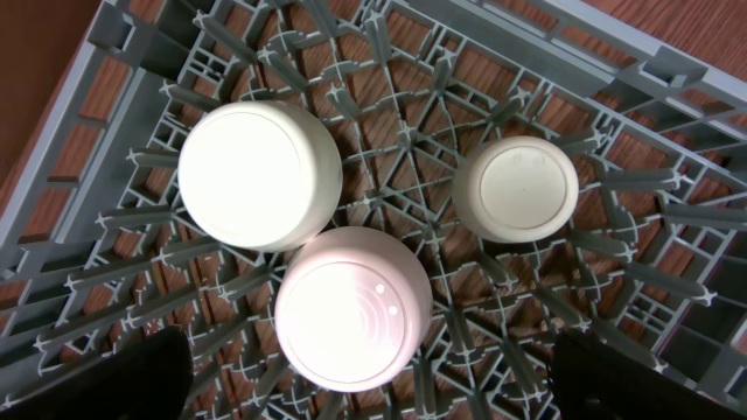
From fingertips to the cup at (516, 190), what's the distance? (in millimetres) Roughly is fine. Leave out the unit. 141
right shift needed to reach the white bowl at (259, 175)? Nope
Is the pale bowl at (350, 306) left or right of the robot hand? left
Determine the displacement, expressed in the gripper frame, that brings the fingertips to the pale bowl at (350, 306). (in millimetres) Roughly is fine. left: 13; down: 87; forward: 124
